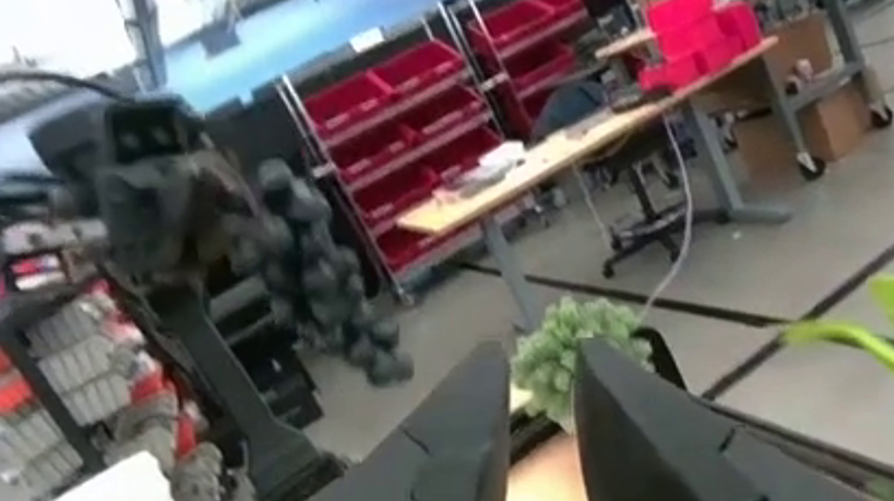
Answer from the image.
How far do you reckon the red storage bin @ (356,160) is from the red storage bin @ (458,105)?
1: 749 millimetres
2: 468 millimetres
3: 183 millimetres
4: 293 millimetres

1

